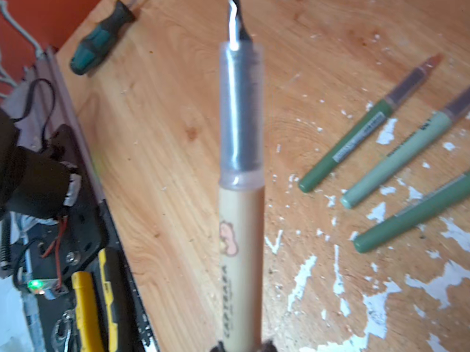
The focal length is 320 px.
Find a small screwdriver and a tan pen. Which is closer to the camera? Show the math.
Small screwdriver: at (93, 48), depth ≈ 42.5 cm
Tan pen: at (242, 182), depth ≈ 7.9 cm
Depths: 7.9 < 42.5
Closer to the camera: tan pen
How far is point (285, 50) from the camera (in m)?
0.290
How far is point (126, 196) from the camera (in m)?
0.330
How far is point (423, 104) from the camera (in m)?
0.216
